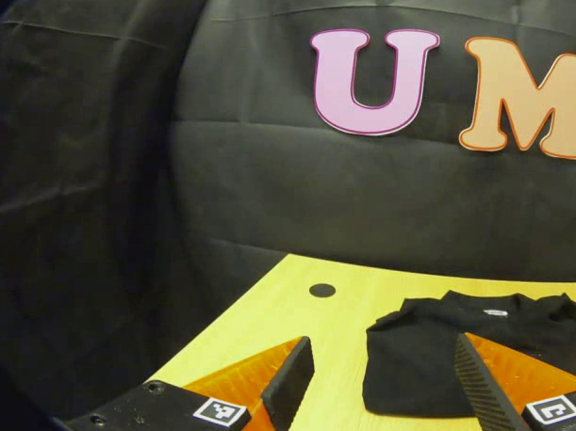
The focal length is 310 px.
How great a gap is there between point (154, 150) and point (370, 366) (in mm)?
779

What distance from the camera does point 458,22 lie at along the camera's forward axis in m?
0.464

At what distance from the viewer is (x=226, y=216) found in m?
0.829

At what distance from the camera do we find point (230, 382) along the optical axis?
9.8 cm

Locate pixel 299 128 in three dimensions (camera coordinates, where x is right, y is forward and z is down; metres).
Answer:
(0.019, 0.698, -0.237)

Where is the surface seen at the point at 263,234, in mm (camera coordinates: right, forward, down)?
(-67, 800, 58)

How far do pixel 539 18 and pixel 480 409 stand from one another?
83.7cm

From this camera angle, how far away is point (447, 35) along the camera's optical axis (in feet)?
1.599

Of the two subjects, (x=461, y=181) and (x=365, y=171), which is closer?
(x=461, y=181)

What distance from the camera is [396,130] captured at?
0.608 m

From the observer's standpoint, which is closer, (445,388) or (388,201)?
(445,388)

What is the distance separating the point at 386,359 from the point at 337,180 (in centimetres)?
46.5

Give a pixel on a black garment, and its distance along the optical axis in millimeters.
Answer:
[441, 350], 335 millimeters

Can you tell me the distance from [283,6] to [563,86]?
770 millimetres

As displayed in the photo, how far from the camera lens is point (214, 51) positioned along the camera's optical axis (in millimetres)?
742

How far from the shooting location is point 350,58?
610 millimetres

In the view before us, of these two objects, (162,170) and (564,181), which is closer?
(564,181)

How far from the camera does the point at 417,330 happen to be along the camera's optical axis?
399 millimetres
